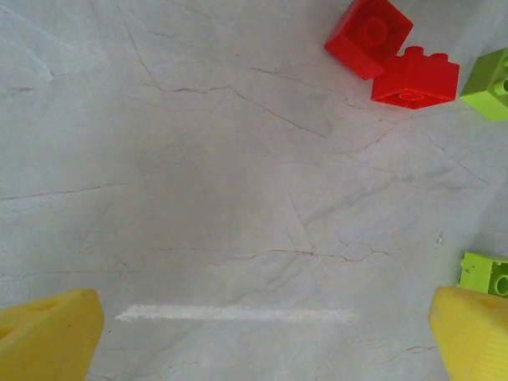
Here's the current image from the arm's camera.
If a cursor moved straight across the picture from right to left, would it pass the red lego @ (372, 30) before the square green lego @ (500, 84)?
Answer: No
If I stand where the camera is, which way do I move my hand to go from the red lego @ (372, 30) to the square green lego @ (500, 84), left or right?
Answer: Right
